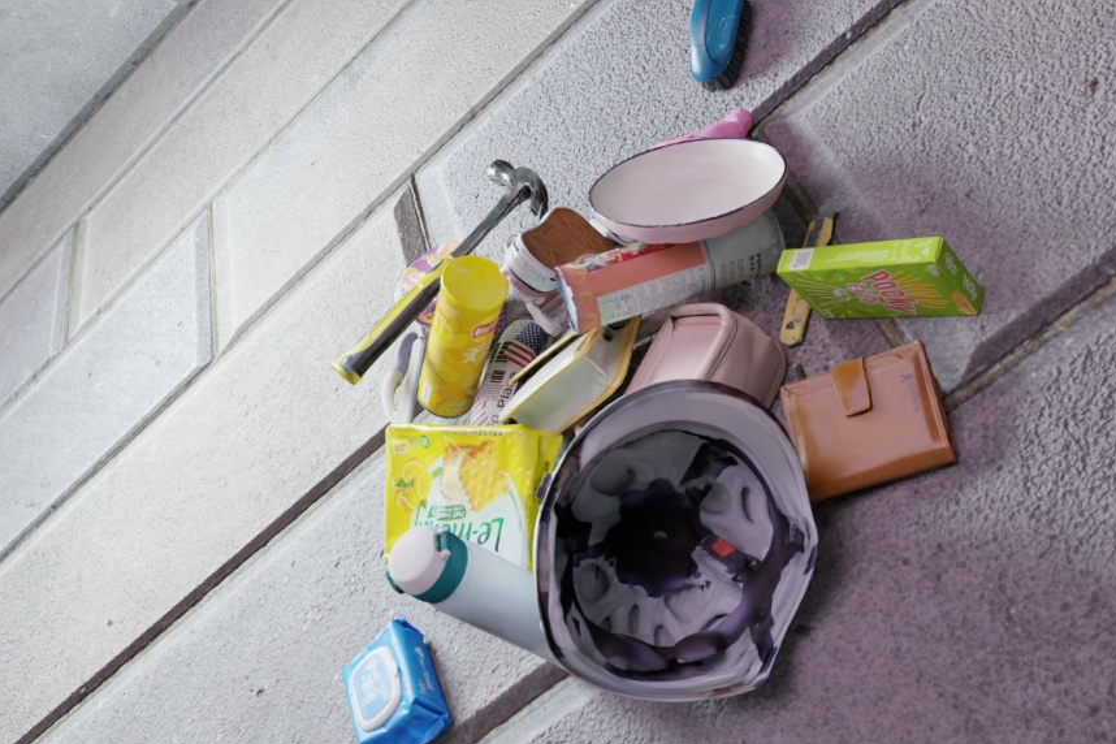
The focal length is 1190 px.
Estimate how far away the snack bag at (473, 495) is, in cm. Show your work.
Edges: (384, 446), (561, 446)
True size across the line of sight ≈ 18.3 cm
Size in pixels = 561 − 384 = 177 px
Depth = focal length × true size ÷ size in pixels = 1190 × 18.3 ÷ 177 = 123.0 cm
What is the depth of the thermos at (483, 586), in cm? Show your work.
Edges: (386, 577), (555, 658)
True size across the line of sight ≈ 16.5 cm
Size in pixels = √((555 − 386)² + (658 − 577)²) = 187 px
Depth = focal length × true size ÷ size in pixels = 1190 × 16.5 ÷ 187 = 105.0 cm
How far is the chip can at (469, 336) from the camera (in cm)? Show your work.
Edges: (480, 256), (446, 418)
True size across the line of sight ≈ 18.2 cm
Size in pixels = √((480 − 446)² + (418 − 256)²) = 166 px
Depth = focal length × true size ÷ size in pixels = 1190 × 18.2 ÷ 166 = 130.5 cm
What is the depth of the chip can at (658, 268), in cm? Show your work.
Edges: (564, 299), (783, 237)
True size across the line of sight ≈ 22.0 cm
Size in pixels = √((783 − 564)² + (299 − 237)²) = 228 px
Depth = focal length × true size ÷ size in pixels = 1190 × 22.0 ÷ 228 = 114.8 cm
